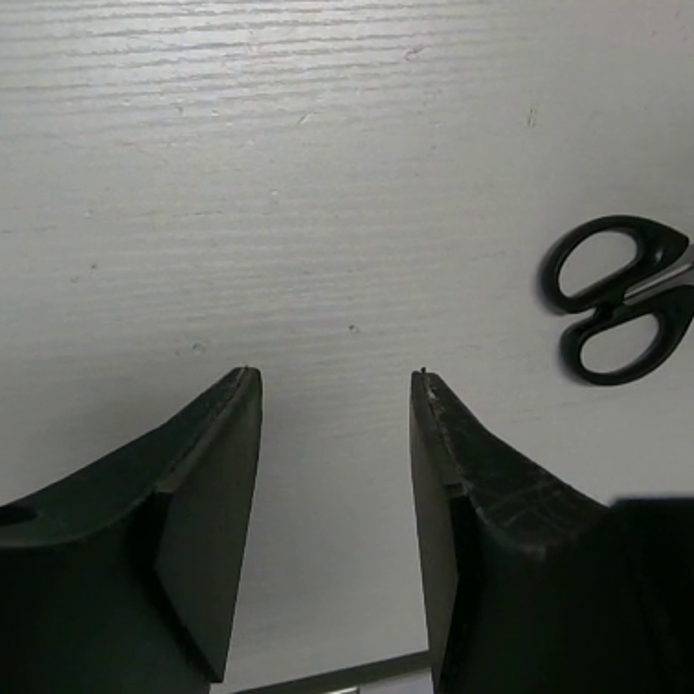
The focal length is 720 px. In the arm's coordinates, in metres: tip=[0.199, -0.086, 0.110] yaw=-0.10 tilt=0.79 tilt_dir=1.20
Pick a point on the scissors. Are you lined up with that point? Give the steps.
Scissors: at (669, 270)
Where the gripper would land if lowered straight down: (266, 317)
Error right in the image ≈ 0.154 m
Error up in the image ≈ 0.013 m
Image right, in the arm's axes = (cos(yaw), sin(yaw)) = (cos(-0.10), sin(-0.10)) = (0.995, -0.100)
Image up, in the arm's axes = (-sin(yaw), cos(yaw)) = (0.100, 0.995)
Move = error right × image right + error up × image up = 0.154 × (0.995, -0.100) + 0.013 × (0.100, 0.995) = (0.155, -0.002) m
Target = tip + move = (0.199, -0.086) + (0.155, -0.002) = (0.354, -0.088) m
Length of the move = √(0.155² + (-0.002)²) = 0.155 m
Lined up (within 0.02 m)? 0.155 ≥ 0.02, so no
